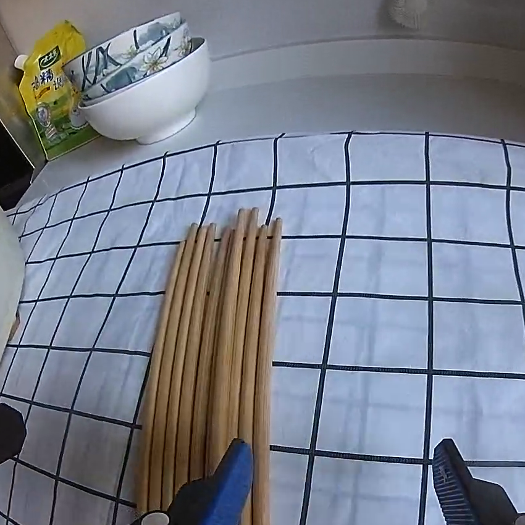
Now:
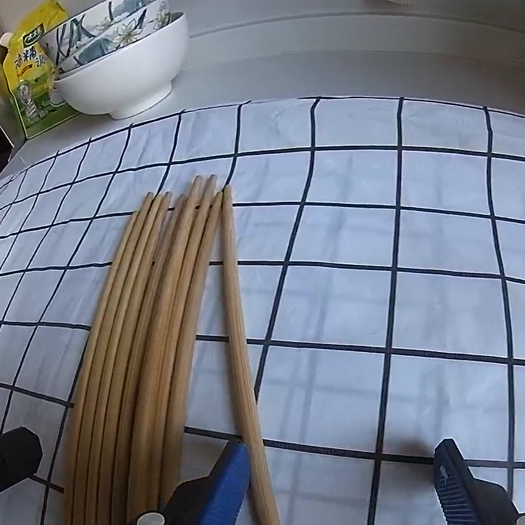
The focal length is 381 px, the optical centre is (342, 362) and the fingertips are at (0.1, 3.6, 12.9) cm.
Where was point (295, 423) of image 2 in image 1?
[354, 436]
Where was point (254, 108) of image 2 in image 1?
[289, 142]
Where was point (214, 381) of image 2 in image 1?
[280, 402]
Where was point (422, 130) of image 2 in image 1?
[447, 165]
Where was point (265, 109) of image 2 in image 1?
[300, 143]
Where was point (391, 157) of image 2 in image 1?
[420, 192]
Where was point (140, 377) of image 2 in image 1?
[209, 401]
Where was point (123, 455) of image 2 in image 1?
[198, 474]
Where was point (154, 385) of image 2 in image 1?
[224, 408]
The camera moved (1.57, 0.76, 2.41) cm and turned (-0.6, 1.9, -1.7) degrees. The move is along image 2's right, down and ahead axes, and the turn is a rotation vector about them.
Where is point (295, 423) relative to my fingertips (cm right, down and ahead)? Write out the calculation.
Match in image 1: (354, 436)
Lens distortion: small
Without the rotation = (354, 436) rotated by (0.6, -1.9, 1.7) degrees = (339, 432)
Shift in x = 339 - 295 = 44 px
Pixels from centre = 339 - 342 = -3 px
Depth = (focal length · move right - pixels from centre · move ahead) / shift = (381 · 1.57 - (-3) · 2.41) / 44 = (598.17 - (-7.23)) / 44 = 605.4 / 44 = 13.8 cm
Right of the camera = (x - centre x) · depth / focal length = (295 - 342) · 13.8 / 381 = -1.7 cm
Down from the camera = (y - centre y) · depth / focal length = (423 - 362) · 13.8 / 381 = 2.2 cm
From the fingertips = (right, down, depth) - fingertips = (-1.7, 2.2, 13.8) - (0.1, 3.6, 12.9) = (-1.8, -1.4, 0.9) cm
Would closing now pinch that exact spot? maybe
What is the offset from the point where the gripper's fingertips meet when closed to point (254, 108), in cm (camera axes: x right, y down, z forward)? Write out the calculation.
Match in image 1: (289, 142)
Lens distortion: too large to triangulate
Depth ≈ 18.3 cm
Right of the camera ≈ -5.2 cm
Down from the camera ≈ -14.9 cm
From the fingertips = (right, down, depth) - fingertips = (-5.2, -14.9, 18.3) - (0.1, 3.6, 12.9) = (-5.3, -18.5, 5.4) cm
Would closing now pinch that exact spot? no
